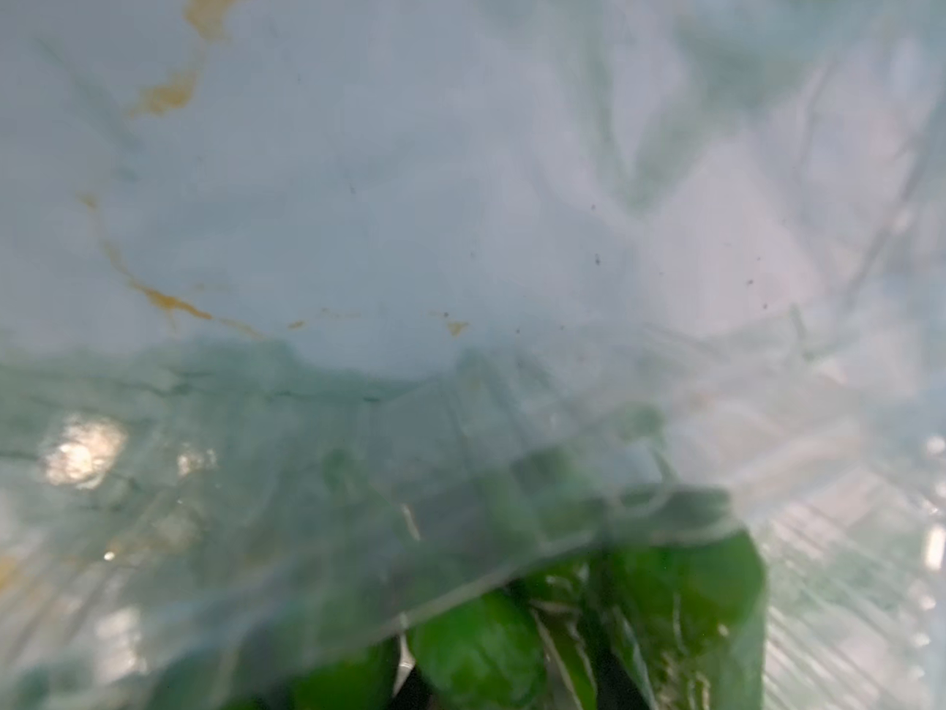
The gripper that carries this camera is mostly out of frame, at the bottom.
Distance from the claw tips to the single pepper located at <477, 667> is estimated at 2 centimeters.
